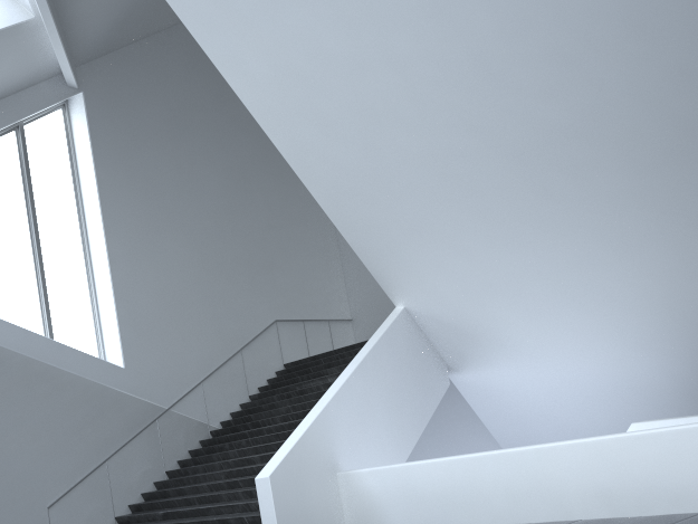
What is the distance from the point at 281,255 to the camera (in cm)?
2532

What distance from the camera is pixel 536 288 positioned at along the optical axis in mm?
15107

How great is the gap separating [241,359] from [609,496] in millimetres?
13486

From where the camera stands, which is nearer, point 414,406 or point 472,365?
point 414,406

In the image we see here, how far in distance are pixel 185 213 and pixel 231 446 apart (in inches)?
229

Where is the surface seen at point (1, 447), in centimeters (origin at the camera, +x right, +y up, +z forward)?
(-604, -323, 1720)

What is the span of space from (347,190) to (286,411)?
20.7 feet

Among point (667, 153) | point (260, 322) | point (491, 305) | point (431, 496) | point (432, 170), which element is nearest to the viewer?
point (667, 153)

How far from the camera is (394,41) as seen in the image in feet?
38.9

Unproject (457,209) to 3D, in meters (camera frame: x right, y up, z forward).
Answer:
(1.56, 0.75, 14.32)

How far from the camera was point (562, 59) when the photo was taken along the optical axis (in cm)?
1068

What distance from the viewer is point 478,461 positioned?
1211cm

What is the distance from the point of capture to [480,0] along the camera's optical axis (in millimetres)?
10560

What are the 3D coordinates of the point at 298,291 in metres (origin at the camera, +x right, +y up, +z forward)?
(-1.29, -0.75, 25.53)

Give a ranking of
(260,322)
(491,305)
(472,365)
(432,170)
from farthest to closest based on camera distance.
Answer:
(260,322) → (472,365) → (491,305) → (432,170)

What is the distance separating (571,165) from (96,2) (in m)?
11.3

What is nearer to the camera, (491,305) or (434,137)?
(434,137)

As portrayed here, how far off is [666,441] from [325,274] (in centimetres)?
1715

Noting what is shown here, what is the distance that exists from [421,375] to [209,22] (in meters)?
7.69

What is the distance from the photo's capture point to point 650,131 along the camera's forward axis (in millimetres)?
10918

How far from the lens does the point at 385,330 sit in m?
17.1

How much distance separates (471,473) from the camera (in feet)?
40.0

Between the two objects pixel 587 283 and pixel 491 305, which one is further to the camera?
pixel 491 305
